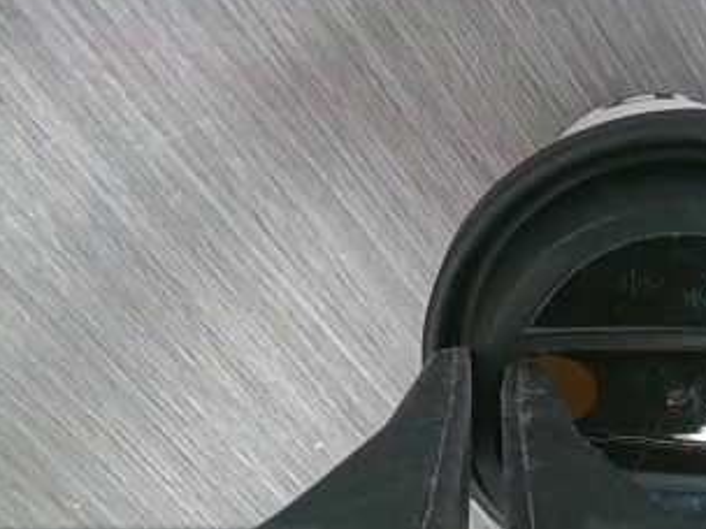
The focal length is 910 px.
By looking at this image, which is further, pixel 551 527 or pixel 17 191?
pixel 17 191

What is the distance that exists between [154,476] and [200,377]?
0.03m

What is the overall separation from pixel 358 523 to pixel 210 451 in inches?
7.88

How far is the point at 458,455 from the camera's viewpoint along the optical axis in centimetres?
10.8

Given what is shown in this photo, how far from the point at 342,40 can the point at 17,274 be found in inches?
4.17

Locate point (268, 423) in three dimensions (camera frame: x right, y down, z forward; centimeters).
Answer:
(-2.4, 4.6, 27.3)

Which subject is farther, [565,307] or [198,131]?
[198,131]

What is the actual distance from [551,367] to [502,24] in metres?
0.13

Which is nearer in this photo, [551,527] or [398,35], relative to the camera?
[551,527]

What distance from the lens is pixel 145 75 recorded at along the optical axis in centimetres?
24.3

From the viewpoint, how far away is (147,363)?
0.27 meters

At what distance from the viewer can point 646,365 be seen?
0.451ft

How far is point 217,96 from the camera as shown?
0.24m

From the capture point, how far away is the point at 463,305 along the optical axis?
148 mm

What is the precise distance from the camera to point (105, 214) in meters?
0.25

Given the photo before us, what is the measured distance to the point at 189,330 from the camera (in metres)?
0.26

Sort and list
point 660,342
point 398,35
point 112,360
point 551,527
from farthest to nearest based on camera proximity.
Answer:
point 112,360 → point 398,35 → point 660,342 → point 551,527

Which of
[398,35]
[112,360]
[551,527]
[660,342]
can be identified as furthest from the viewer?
[112,360]

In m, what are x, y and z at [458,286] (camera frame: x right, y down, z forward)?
(0.017, 0.004, 0.147)

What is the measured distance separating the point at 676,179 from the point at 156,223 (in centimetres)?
15.7

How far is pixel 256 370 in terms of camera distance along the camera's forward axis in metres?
0.27

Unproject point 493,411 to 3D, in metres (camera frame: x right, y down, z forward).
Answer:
(0.022, 0.023, 0.139)
